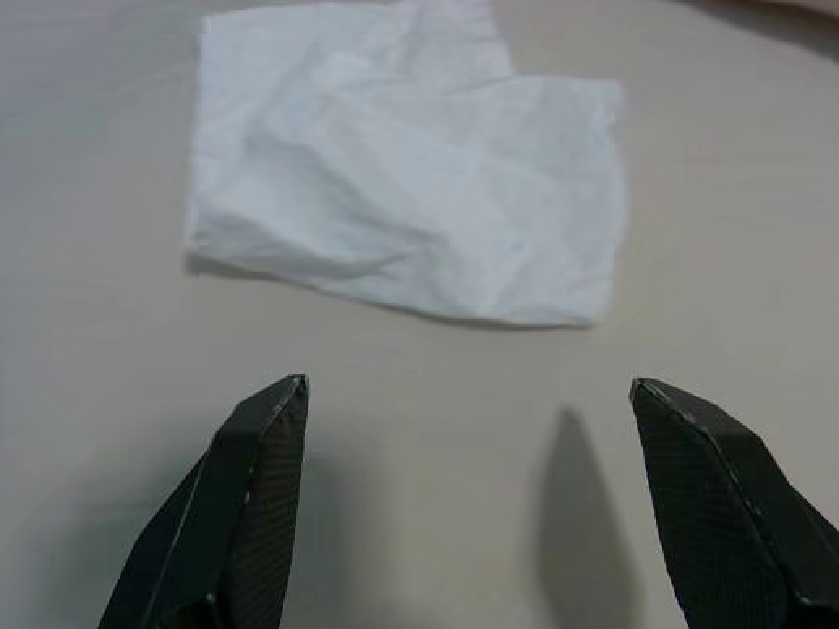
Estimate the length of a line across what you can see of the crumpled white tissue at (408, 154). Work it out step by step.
True size ≈ 12.1 cm
Edge pixels: (193, 137), (622, 171)
Apparent size = √((622 - 193)² + (171 - 137)²) = 430 px
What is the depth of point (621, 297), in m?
0.15
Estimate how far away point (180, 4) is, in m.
0.24
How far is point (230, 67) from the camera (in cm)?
20.4
